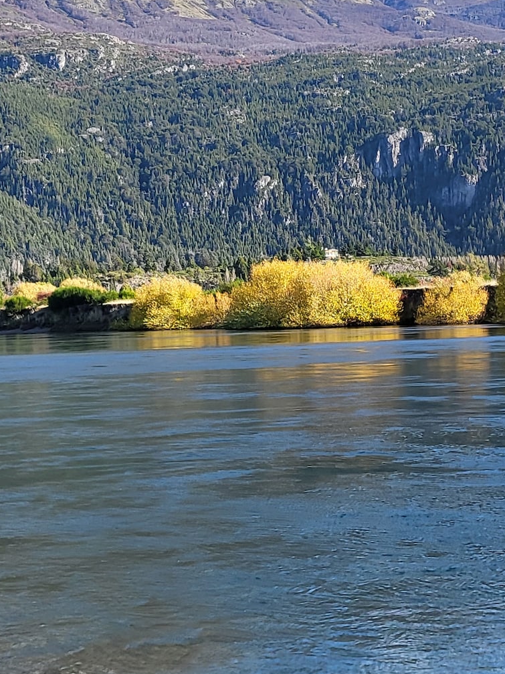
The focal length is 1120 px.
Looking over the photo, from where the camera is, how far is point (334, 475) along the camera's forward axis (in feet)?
60.7

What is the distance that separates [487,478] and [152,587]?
25.8 ft

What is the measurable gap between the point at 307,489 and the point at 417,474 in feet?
7.10

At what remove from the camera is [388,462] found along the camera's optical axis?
19.9 metres

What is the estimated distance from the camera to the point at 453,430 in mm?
24333

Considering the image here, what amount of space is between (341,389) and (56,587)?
25.4 m

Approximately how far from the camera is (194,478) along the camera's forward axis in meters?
18.8

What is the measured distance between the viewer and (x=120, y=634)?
973 cm

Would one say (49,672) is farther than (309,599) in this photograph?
No

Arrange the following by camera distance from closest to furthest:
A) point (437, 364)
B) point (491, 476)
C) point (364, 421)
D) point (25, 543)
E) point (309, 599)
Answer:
1. point (309, 599)
2. point (25, 543)
3. point (491, 476)
4. point (364, 421)
5. point (437, 364)

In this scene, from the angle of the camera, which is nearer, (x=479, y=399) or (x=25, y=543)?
(x=25, y=543)

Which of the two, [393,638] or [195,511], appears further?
[195,511]

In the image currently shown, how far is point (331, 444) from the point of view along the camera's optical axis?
22598mm

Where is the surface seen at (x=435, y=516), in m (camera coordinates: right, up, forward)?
(2.38, -2.34, 14.64)

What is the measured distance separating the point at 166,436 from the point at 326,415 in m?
4.89

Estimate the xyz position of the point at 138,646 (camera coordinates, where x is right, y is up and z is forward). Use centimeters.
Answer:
(-93, -255, 936)

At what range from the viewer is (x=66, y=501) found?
16914 mm

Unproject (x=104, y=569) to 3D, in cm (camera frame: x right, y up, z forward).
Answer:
(-160, -251, 1226)

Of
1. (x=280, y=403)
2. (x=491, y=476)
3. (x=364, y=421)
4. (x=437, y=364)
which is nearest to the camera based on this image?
(x=491, y=476)

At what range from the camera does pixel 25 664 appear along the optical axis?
9.00 metres

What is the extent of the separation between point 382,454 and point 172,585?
10.1 metres

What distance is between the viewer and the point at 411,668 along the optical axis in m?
8.61

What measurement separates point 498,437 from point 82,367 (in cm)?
3783
